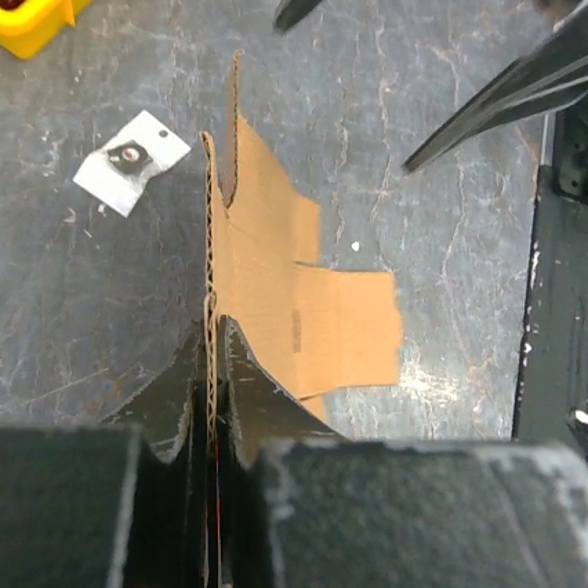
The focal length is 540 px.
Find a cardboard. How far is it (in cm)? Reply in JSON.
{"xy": [323, 327], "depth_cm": 40.4}
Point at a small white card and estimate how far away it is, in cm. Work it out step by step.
Position in the image: (145, 149)
Endpoints: (107, 141), (149, 179)
Size in the image = sqrt((149 - 107)**2 + (179 - 141)**2) = 57 px
Real size ~ 4.6 cm
Depth = focal length * real size / size in the image = 540 * 4.6 / 57 = 43.6 cm
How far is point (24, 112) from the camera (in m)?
0.432
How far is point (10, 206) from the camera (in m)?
0.408
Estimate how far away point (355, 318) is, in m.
0.417
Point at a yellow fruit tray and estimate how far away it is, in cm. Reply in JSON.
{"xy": [22, 31], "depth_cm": 39.2}
